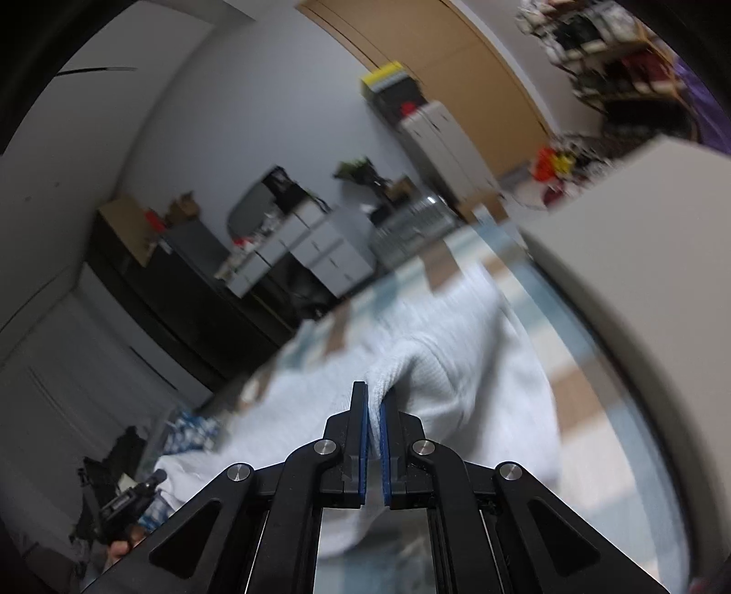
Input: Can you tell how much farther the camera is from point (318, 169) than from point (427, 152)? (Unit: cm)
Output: 47 cm
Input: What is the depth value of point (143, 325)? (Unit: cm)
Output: 211 cm
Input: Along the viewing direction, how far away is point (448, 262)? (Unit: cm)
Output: 49 cm
